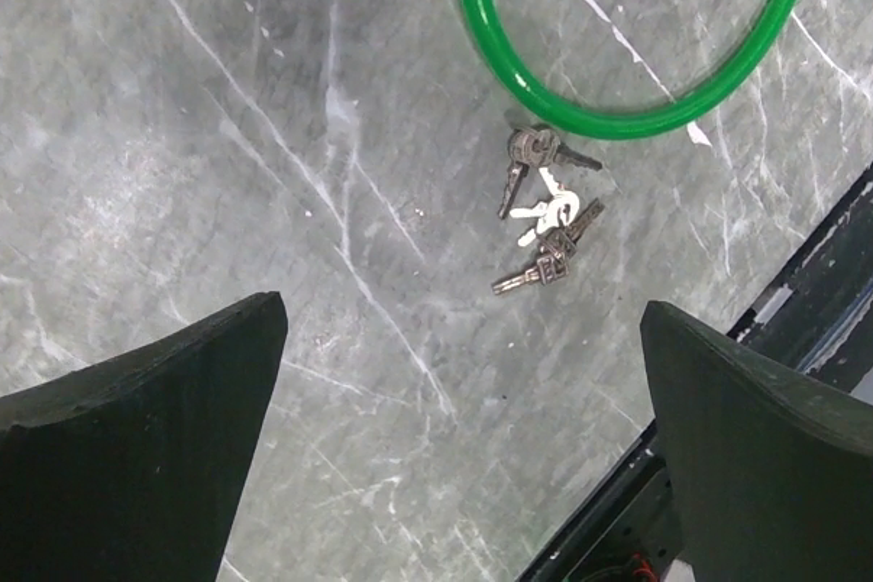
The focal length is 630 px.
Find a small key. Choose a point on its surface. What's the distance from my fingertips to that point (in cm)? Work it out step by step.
Where the fingertips would meet: at (462, 312), depth ≈ 14.9 cm
Small key: at (550, 270), depth ≈ 31.9 cm
Forward = object depth − fingertip depth = 31.9 − 14.9 = 17.0 cm
Right of the fingertips ≈ 3.8 cm
Down from the fingertips ≈ -0.1 cm
Distance = √(forward² + right² + down²) = √(17.0² + 3.8² + (-0.1)²) = 17.4 cm
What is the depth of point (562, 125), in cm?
29.1
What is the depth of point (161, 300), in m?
0.261
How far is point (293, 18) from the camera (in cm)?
24.6
